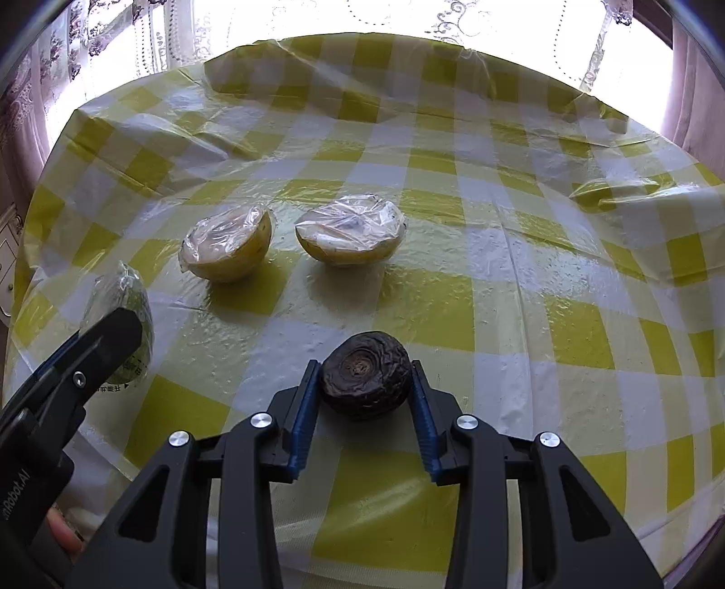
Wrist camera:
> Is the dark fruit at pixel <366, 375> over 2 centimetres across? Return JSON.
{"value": true}
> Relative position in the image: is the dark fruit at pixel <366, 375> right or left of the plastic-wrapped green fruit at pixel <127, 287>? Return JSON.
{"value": "right"}
